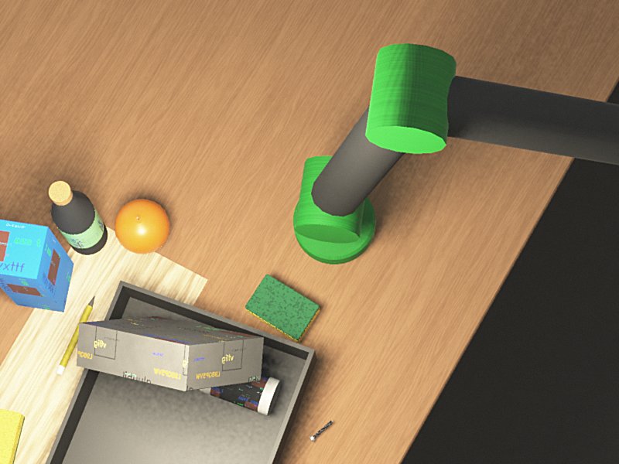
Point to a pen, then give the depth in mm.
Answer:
(74, 339), 2521 mm

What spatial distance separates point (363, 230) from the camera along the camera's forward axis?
8.269 feet

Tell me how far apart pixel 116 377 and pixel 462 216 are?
56.5 centimetres

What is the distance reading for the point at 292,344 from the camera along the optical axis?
2438 mm

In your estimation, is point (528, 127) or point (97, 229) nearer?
point (528, 127)

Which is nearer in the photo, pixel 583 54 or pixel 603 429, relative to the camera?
pixel 583 54

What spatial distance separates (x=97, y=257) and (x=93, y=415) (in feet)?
0.786

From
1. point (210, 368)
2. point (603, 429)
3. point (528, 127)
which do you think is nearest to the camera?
point (528, 127)

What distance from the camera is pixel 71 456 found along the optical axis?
2.482m

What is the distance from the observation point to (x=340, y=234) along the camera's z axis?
241.1cm

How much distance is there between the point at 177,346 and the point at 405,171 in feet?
1.683

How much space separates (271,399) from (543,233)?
118.4cm

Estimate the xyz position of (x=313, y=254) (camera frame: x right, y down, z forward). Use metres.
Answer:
(0.006, 0.032, 2.517)

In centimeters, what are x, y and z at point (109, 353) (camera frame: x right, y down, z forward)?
(-27.3, 16.6, 233.7)

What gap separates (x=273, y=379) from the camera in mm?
2458

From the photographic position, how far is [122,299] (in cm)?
250.0

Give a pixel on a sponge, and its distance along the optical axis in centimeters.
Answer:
(282, 308), 250.1 centimeters

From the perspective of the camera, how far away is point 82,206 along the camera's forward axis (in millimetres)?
2412

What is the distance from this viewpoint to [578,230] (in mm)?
3469
